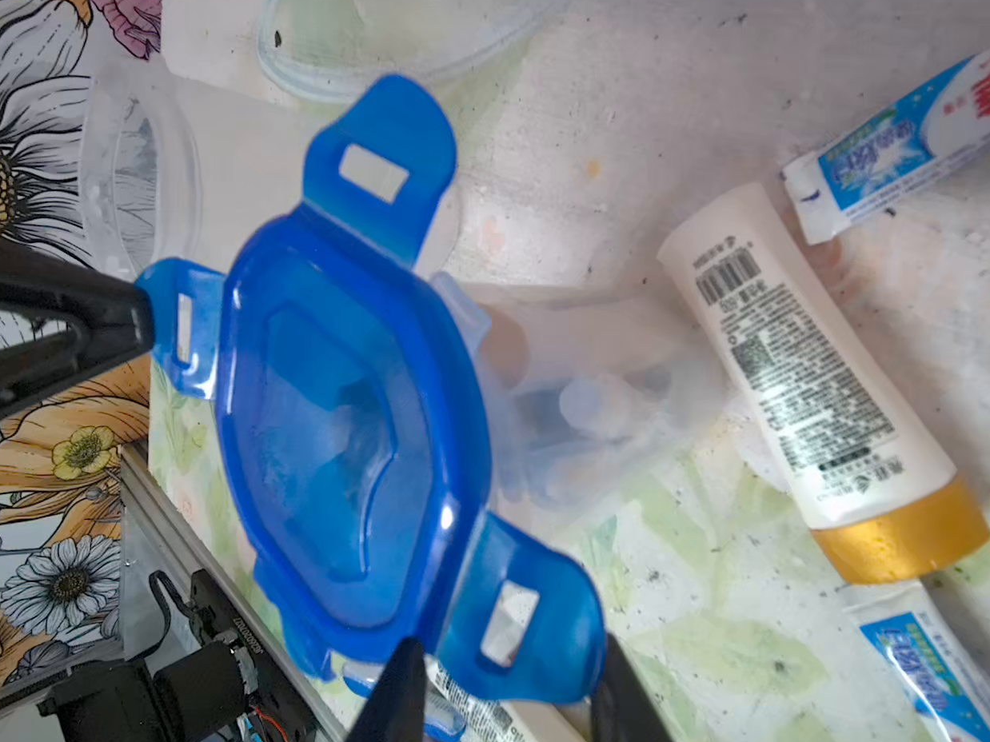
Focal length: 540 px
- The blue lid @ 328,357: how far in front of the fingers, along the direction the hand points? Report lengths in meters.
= 0.037
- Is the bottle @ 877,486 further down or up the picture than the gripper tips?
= up
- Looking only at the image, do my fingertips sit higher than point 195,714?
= yes
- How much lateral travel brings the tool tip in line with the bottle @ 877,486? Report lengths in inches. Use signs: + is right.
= 4.3
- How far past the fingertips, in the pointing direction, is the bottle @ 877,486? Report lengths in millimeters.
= 62
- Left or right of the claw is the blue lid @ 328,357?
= left
